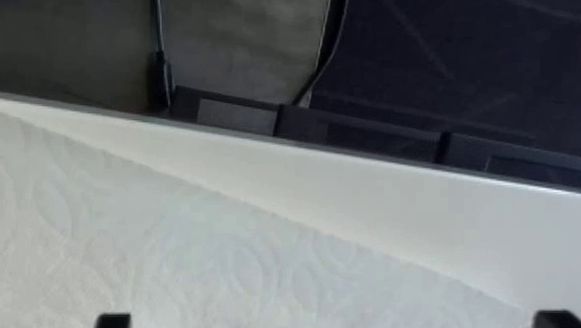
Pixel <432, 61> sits 131.7 cm from the camera.
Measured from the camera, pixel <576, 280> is 36.3 cm away.
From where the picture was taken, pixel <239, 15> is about 116.2 cm away.
